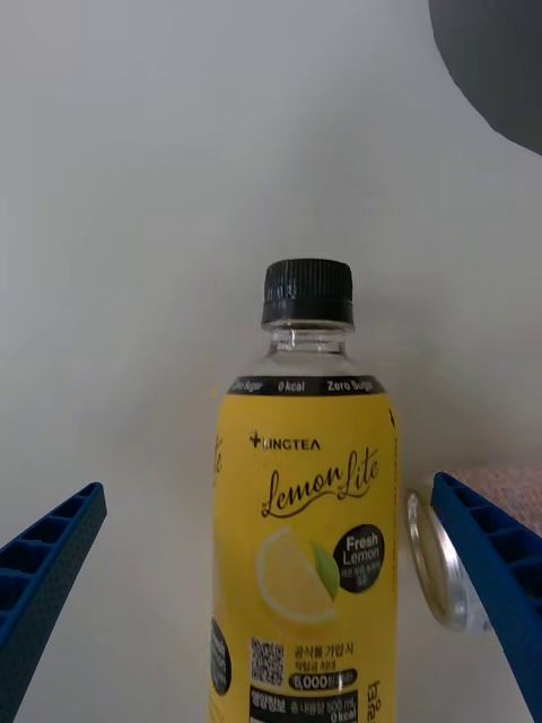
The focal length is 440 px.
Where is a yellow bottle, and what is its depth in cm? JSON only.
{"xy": [303, 531], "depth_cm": 12.3}
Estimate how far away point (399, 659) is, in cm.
18.2
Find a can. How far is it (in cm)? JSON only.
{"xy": [434, 565], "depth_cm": 14.8}
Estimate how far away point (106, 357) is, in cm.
18.9
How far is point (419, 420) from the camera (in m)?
0.184
